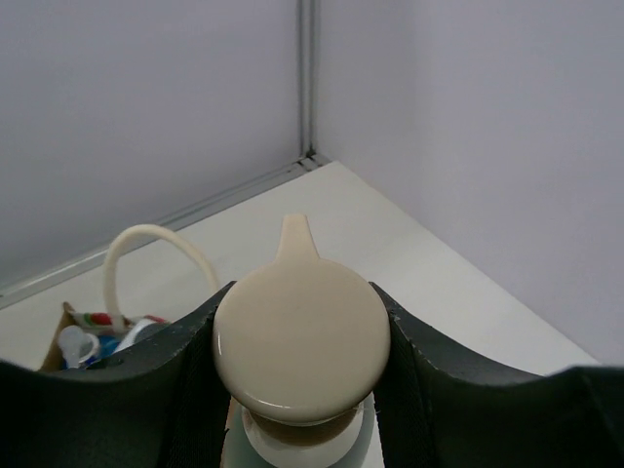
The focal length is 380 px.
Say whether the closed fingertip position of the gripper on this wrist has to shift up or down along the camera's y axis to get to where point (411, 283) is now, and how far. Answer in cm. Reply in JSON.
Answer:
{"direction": "down", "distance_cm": 5.0}

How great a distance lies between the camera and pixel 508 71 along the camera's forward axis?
0.435 m

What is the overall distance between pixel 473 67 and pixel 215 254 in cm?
45.3

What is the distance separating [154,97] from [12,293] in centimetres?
37.5

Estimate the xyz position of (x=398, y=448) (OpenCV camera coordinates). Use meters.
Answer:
(0.020, 0.048, 0.086)

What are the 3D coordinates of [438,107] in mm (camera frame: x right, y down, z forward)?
(178, -183, 536)

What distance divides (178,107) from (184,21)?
0.131 metres

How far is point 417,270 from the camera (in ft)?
1.968

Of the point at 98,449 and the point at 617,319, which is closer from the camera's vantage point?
the point at 98,449

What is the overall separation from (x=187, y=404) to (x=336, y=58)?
68.5cm

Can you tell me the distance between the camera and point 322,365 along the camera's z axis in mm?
92

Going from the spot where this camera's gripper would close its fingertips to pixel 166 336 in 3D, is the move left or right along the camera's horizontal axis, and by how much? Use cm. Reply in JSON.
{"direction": "left", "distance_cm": 3.1}

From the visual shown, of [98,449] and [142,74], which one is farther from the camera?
[142,74]

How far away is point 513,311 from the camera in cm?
55.1

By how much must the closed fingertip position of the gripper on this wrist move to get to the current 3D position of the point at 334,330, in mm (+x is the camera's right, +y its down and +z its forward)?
(10, 4, -51)

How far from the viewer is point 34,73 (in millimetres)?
495

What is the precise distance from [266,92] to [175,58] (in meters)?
0.181

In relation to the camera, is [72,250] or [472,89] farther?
[72,250]

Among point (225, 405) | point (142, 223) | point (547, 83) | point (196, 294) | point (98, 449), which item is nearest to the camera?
point (98, 449)

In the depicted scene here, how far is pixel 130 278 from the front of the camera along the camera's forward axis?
584 mm

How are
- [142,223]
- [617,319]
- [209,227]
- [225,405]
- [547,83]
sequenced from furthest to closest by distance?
[142,223], [209,227], [617,319], [547,83], [225,405]

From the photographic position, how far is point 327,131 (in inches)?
30.76

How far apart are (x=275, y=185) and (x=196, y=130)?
18.2 centimetres

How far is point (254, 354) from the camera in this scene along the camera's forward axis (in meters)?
0.094

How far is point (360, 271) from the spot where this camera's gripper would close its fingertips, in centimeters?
45.6

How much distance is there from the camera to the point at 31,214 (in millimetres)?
596

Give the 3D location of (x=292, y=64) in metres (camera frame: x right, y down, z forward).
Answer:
(-0.035, -0.323, 0.713)
